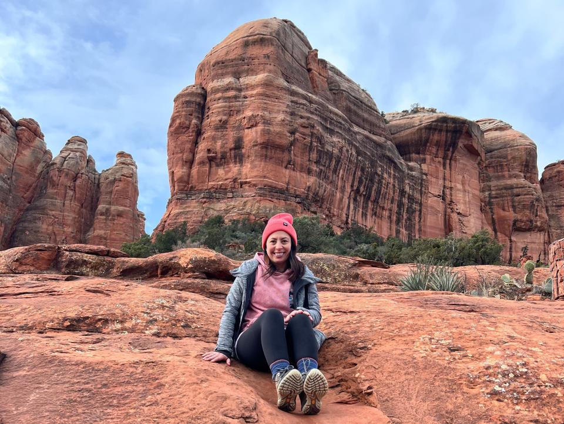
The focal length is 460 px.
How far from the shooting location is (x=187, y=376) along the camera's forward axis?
2.62 m

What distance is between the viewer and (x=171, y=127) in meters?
33.5

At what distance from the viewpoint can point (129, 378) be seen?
8.27ft

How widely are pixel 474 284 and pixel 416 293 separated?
5.34 meters

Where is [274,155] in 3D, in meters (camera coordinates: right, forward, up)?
(-0.48, 30.33, 3.72)

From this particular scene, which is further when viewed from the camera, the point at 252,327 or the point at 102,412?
the point at 252,327

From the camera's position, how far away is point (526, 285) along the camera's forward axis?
973 cm

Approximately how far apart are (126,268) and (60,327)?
4.42 metres

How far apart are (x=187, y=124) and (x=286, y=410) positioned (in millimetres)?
31701

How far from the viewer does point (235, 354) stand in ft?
11.2

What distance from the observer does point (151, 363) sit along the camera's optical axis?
108 inches

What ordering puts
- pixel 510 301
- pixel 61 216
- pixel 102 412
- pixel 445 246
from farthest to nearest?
1. pixel 61 216
2. pixel 445 246
3. pixel 510 301
4. pixel 102 412

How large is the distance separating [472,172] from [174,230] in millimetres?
30242

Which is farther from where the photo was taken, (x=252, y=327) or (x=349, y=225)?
(x=349, y=225)

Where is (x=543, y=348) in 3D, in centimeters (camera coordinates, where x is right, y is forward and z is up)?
(180, 318, -94)

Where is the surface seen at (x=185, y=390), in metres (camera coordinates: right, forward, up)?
(-0.52, 2.48, -0.96)

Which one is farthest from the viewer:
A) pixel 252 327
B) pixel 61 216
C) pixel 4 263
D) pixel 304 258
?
pixel 61 216

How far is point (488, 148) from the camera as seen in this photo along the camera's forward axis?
47938 millimetres

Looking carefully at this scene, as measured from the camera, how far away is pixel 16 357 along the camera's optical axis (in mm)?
2672

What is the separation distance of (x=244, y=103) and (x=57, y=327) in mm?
28513

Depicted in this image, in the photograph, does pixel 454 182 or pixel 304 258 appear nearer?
pixel 304 258

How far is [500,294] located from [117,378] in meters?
8.11

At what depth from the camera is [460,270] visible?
11.5 m
